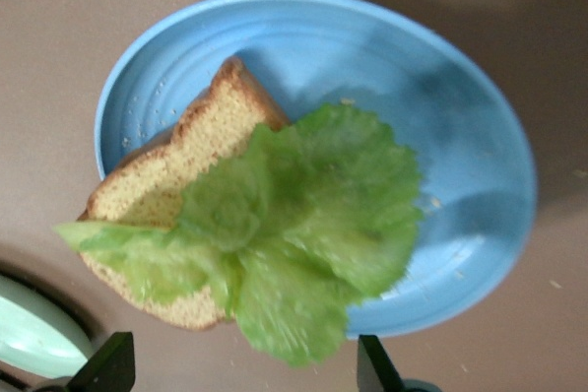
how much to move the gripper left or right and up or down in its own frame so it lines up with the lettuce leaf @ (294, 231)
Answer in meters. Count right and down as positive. [0.019, -0.047]
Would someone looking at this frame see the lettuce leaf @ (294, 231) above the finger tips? yes
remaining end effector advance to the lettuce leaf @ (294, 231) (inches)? 0.3
